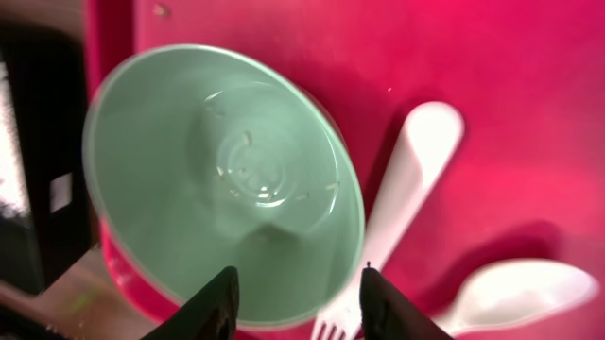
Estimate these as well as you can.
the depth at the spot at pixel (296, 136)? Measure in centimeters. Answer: 14.0 centimeters
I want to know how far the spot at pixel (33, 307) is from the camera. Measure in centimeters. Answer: 30.0 centimeters
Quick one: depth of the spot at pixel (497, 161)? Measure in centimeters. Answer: 12.4 centimeters
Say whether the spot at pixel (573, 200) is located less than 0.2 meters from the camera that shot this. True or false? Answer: True
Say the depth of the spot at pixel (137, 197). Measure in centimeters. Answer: 14.5 centimeters
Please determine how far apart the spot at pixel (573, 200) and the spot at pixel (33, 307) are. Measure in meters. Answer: 0.430 meters
